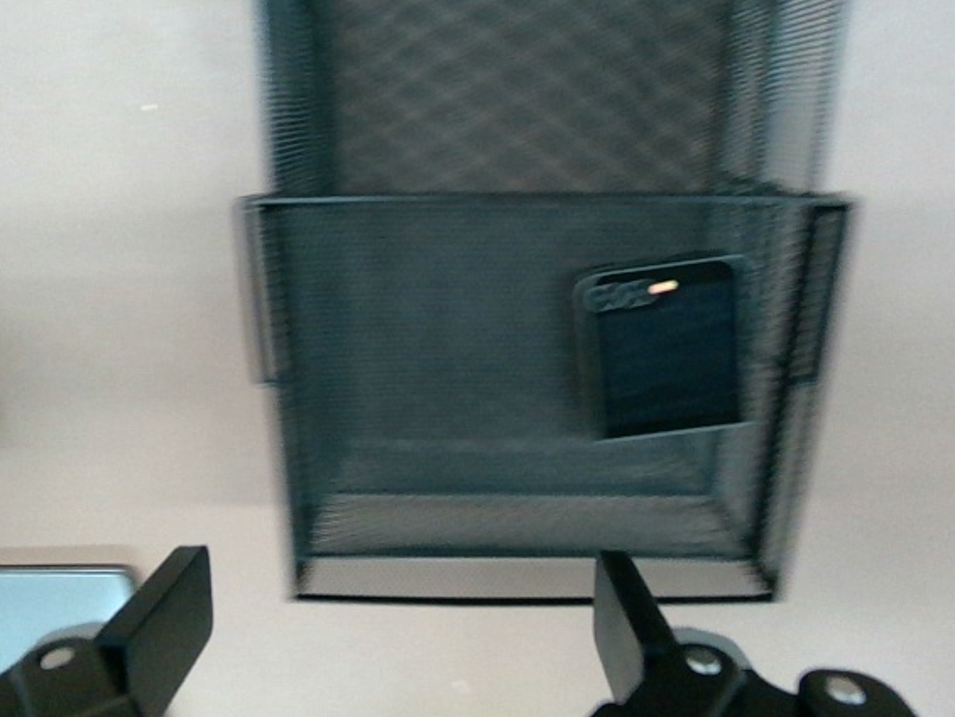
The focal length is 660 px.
Aligning the claw with the phone in the gripper's own frame takes 10.3 centimetres to the right and 4.6 centimetres up.
Along the tool axis, the phone sits beyond the tool tip by 13.3 centimetres.
